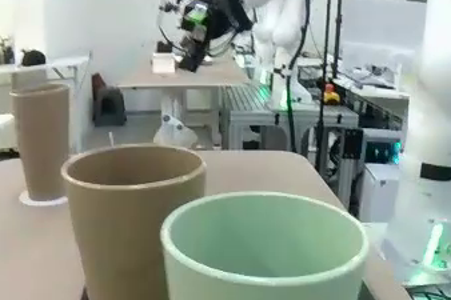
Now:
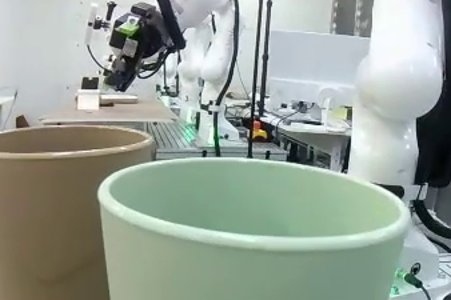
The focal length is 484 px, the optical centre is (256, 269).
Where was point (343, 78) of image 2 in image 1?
[415, 44]
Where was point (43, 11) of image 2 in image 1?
out of view
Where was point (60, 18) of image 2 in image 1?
out of view
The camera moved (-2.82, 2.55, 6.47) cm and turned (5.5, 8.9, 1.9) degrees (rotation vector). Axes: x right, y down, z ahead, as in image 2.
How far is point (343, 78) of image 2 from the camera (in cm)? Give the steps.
In image 1: (415, 44)
Lens distortion: too large to triangulate
Depth ≈ 210.8 cm
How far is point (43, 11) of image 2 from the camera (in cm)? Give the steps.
In image 1: out of view, so can't triangulate
Depth ≈ 377.6 cm
